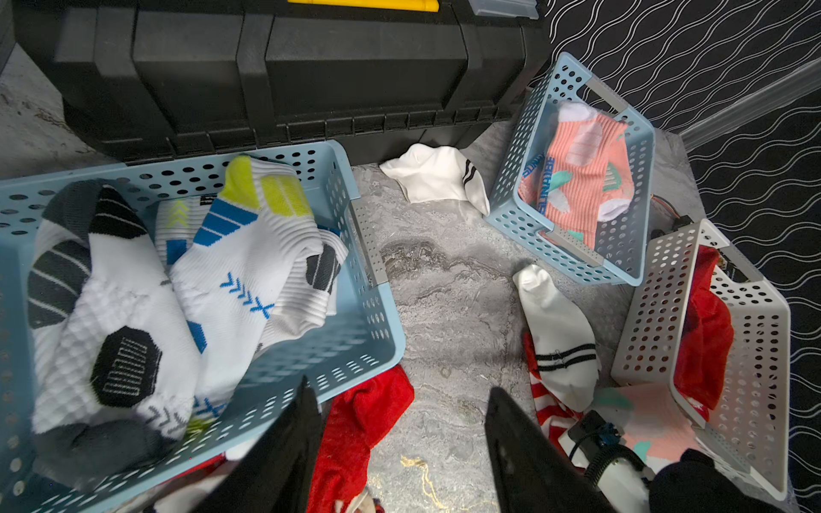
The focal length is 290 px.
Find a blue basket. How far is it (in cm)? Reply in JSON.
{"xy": [617, 253], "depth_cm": 41.7}
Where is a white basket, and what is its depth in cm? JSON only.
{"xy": [745, 433], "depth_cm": 40.8}
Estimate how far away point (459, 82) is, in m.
0.268
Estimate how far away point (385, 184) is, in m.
0.384
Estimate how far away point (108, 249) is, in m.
0.200
